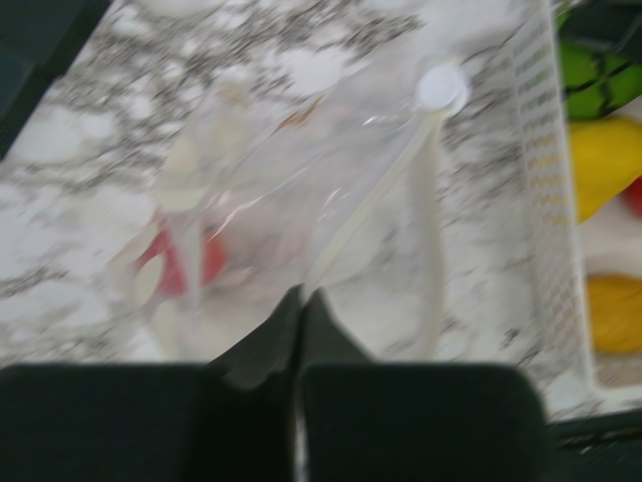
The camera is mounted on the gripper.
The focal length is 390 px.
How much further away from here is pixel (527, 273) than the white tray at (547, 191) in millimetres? 58
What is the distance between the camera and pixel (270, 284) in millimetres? 358
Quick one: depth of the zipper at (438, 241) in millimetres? 351
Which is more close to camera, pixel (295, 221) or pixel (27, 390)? pixel (27, 390)
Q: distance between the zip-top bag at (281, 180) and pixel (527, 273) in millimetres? 237
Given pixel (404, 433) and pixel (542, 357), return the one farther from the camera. pixel (542, 357)
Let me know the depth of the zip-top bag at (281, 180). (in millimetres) 348
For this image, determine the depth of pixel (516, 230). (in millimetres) 350
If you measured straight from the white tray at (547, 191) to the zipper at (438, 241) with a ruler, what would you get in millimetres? 95
